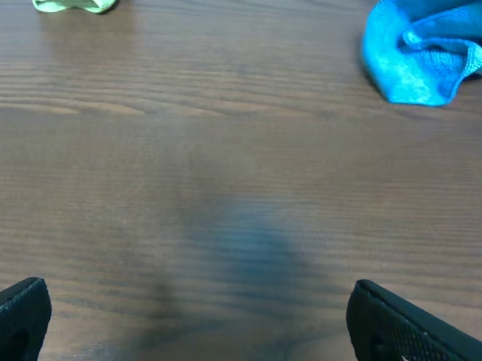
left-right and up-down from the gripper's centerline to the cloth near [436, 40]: Right 0.234 m, then up 0.057 m
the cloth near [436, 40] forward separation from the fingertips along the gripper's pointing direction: 0.273 m
